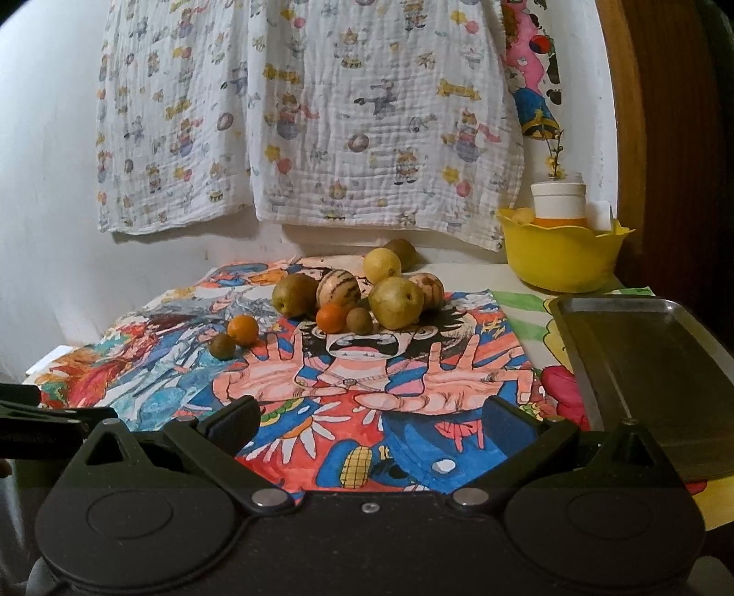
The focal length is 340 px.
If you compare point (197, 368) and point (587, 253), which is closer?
point (197, 368)

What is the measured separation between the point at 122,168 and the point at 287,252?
0.495 metres

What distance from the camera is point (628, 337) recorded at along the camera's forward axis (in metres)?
0.294

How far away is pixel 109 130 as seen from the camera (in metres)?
0.569

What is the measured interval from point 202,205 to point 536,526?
2.330 ft

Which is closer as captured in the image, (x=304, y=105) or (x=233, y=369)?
(x=233, y=369)

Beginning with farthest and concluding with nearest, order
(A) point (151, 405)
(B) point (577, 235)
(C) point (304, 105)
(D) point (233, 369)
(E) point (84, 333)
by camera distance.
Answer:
(E) point (84, 333), (C) point (304, 105), (B) point (577, 235), (D) point (233, 369), (A) point (151, 405)

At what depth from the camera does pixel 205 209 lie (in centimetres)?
59.6

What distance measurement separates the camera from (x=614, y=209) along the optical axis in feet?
1.473

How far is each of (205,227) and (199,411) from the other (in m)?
0.546

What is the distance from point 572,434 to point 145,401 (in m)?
0.306

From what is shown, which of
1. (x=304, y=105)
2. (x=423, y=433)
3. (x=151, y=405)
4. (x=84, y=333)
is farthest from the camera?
(x=84, y=333)

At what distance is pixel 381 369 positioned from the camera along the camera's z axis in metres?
0.288

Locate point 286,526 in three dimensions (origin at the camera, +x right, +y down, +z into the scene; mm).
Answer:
(-14, 35, 47)

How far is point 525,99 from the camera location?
1.482 ft

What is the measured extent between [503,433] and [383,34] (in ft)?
2.010

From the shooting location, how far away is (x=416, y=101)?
18.77 inches

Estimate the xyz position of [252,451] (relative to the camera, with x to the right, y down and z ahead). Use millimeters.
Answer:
(-72, 83, 188)

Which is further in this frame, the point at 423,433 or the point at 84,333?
the point at 84,333

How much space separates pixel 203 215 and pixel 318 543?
687mm

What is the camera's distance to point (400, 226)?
1.841ft

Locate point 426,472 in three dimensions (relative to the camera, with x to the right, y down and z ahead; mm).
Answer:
(31, 85, 171)

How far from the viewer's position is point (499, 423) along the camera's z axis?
0.354ft
